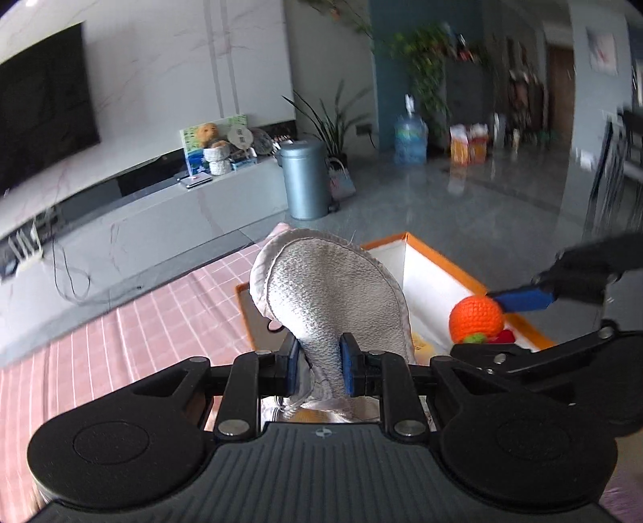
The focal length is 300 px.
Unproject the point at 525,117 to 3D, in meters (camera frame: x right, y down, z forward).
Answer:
(3.081, -2.310, 3.385)

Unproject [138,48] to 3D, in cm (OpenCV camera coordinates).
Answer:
(-95.0, -113.0, 100.0)

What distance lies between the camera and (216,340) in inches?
14.83

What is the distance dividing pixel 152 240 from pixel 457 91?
259.7 centimetres

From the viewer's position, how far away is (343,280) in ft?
0.564

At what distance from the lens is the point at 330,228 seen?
149.1 centimetres

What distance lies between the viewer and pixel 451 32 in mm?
1963

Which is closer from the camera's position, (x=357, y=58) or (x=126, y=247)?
(x=126, y=247)

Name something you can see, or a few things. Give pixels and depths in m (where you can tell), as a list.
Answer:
- grey bin [306,181]: 1.478 m
- pink checked tablecloth [133,334]: 0.392 m
- orange-rimmed white box [426,278]: 0.343 m
- low TV cabinet [161,209]: 1.276 m
- water bottle [410,141]
- white fabric slipper [334,294]: 0.163 m

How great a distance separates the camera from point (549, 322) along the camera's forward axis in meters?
0.847

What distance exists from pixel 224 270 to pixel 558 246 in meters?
1.530

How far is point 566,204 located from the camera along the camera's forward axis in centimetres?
158.4

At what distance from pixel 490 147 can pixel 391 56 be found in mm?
1526

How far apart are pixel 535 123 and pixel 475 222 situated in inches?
156.22

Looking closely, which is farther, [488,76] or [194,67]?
[488,76]

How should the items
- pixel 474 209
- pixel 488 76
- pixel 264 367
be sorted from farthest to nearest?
pixel 488 76 > pixel 474 209 > pixel 264 367

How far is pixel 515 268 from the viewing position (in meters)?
1.090

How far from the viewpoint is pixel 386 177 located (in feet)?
6.733
